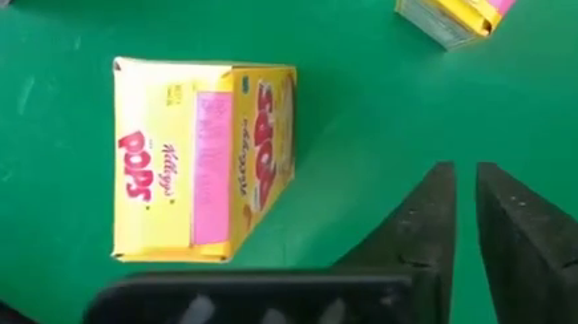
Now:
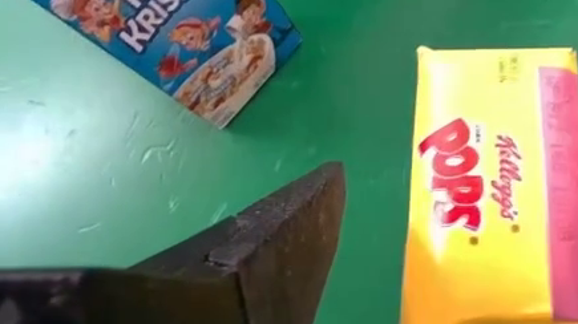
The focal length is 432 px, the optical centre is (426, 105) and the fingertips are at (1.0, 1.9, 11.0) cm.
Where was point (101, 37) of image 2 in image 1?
out of view
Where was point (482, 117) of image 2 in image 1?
[154, 131]
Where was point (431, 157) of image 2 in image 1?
[123, 153]
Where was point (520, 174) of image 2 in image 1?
[177, 169]
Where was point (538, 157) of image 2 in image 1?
[190, 158]
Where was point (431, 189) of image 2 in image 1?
[124, 173]
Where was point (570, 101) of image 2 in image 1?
[220, 116]
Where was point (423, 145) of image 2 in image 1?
[120, 142]
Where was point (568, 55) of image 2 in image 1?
[221, 78]
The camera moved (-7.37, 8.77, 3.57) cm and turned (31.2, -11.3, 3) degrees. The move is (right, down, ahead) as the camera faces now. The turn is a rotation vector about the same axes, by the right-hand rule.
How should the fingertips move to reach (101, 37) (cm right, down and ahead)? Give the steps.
Same point in image 1: out of view, so can't triangulate
Depth by eye: about 16.5 cm
Right of the camera: about -12.6 cm
Down from the camera: about -2.6 cm
From the fingertips = (right, down, depth) - fingertips = (-12.6, -2.6, 16.5) - (1.0, 1.9, 11.0) = (-13.6, -4.5, 5.5) cm
Between the fingers? no
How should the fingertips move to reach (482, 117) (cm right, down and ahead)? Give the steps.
Same point in image 1: (154, 131)
Lens distortion: small
With the camera's turn undone = (154, 131) rotated by (-31.2, 11.3, -3) degrees = (229, 400)
Parallax in y = 400 - 117 = 283 px
Pixels from centre = 400 - 105 = 295 px
Depth = (focal length * move down - pixels from centre * move ahead) / parallax = (432 * 8.77 - 295 * 3.57) / 283 = (3788.64 - 1053.15) / 283 = 2735.49 / 283 = 9.7 cm
Right of the camera = (x - centre x) * depth / focal length = (482 - 426) * 9.7 / 432 = 1.3 cm
Down from the camera = (y - centre y) * depth / focal length = (117 - 105) * 9.7 / 432 = 0.3 cm
From the fingertips = (right, down, depth) - fingertips = (1.3, 0.3, 9.7) - (1.0, 1.9, 11.0) = (0.3, -1.6, -1.3) cm
Between the fingers? no
